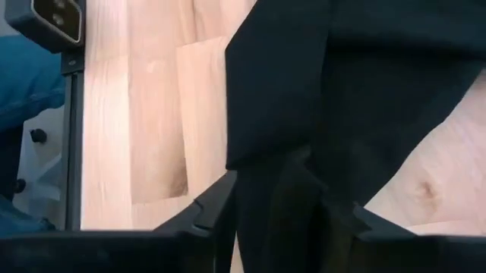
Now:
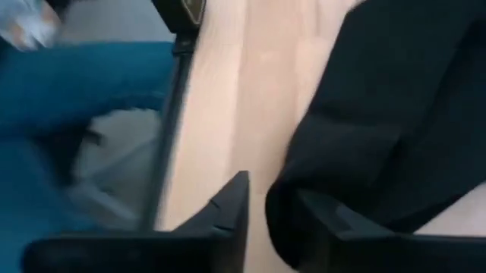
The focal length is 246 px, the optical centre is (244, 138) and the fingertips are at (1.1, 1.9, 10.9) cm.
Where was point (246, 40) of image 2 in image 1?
[131, 50]
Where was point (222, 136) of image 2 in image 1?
[122, 152]
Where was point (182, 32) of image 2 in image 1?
[66, 53]
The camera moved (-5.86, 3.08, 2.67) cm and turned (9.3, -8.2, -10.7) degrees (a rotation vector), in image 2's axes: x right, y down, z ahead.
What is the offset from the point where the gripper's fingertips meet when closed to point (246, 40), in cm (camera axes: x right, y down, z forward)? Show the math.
Same point in image 1: (131, 50)
Lens distortion: small
With the camera's turn undone = (131, 50) rotated by (-9.3, 8.2, 10.7) degrees = (188, 82)
Disparity in x = 188 − 246 = -58 px
Pixels from centre = 188 − 244 = -56 px
Depth = (focal length × move right − pixels from centre × move ahead) ÷ disparity = (246 × (-5.86) − (-56) × 2.67) ÷ (-58) = (-1441.56 − (-149.52)) ÷ (-58) = -1292.04 ÷ (-58) = 22.3 cm
Right of the camera = (x − centre x) × depth ÷ focal length = (246 − 244) × 22.3 ÷ 246 = 0.2 cm
Down from the camera = (y − centre y) × depth ÷ focal length = (40 − 138) × 22.3 ÷ 246 = -8.9 cm
Offset = (right, down, depth) − fingertips = (0.2, -8.9, 22.3) − (1.1, 1.9, 10.9) = (-0.9, -10.8, 11.4) cm
Would closing now pinch that exact spot? no
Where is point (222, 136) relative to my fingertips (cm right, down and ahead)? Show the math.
Same point in image 1: (122, 152)
Lens distortion: small
With the camera's turn undone = (122, 152) rotated by (-9.3, 8.2, 10.7) degrees = (158, 172)
Disparity in x = 158 − 222 = -64 px
Pixels from centre = 158 − 244 = -86 px
Depth = (focal length × move right − pixels from centre × move ahead) ÷ disparity = (246 × (-5.86) − (-86) × 2.67) ÷ (-64) = (-1441.56 − (-229.62)) ÷ (-64) = -1211.94 ÷ (-64) = 18.9 cm
Right of the camera = (x − centre x) × depth ÷ focal length = (222 − 244) × 18.9 ÷ 246 = -1.7 cm
Down from the camera = (y − centre y) × depth ÷ focal length = (136 − 138) × 18.9 ÷ 246 = -0.2 cm
Offset = (right, down, depth) − fingertips = (-1.7, -0.2, 18.9) − (1.1, 1.9, 10.9) = (-2.8, -2.1, 8.0) cm
Would closing now pinch that exact spot? no
